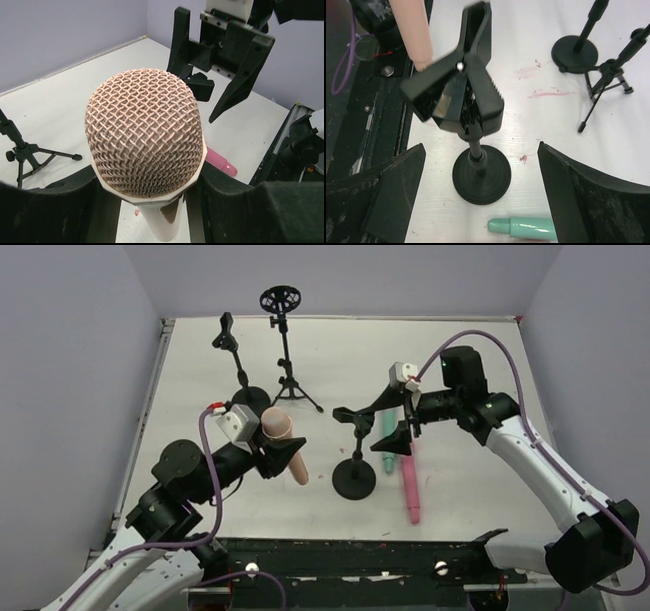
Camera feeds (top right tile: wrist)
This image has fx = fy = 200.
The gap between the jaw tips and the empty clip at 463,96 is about 6 cm.
